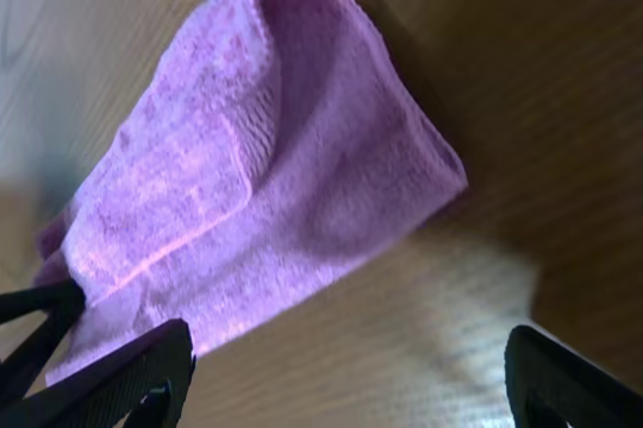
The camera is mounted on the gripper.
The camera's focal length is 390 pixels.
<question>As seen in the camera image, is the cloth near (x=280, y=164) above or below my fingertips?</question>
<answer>above</answer>
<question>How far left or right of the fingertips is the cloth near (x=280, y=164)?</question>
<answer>left 2.5cm</answer>
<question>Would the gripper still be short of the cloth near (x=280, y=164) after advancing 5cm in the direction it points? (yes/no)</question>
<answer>yes</answer>
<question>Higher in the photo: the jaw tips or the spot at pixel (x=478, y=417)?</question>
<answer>the jaw tips</answer>
